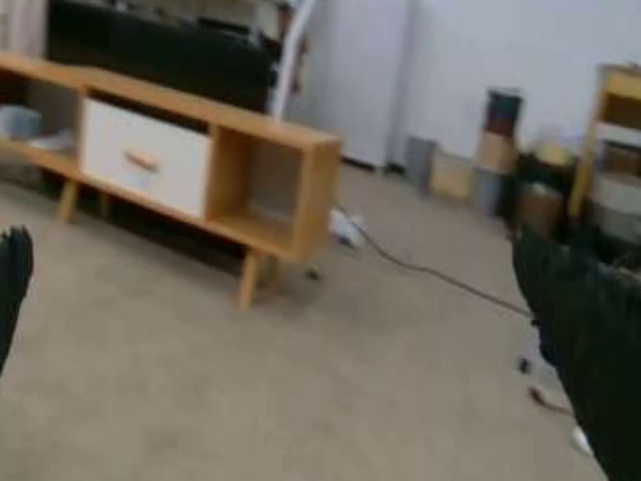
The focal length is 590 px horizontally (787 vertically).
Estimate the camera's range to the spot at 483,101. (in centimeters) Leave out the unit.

447.9

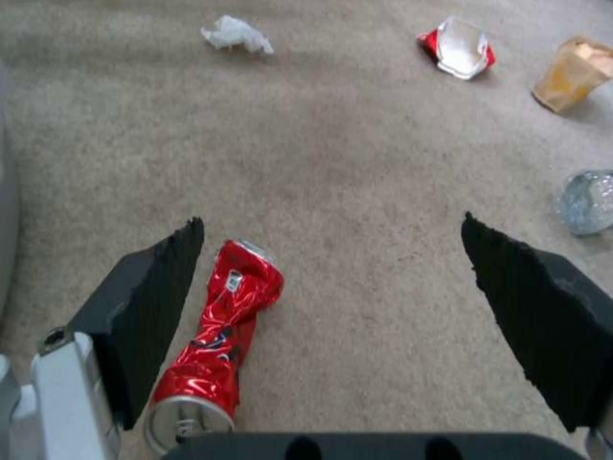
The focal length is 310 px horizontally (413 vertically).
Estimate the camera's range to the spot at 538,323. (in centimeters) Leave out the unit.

8.6

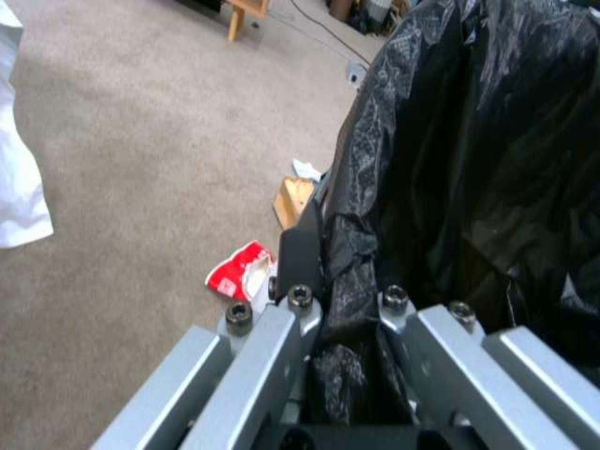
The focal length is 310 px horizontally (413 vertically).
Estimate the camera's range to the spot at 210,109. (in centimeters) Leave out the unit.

111.6

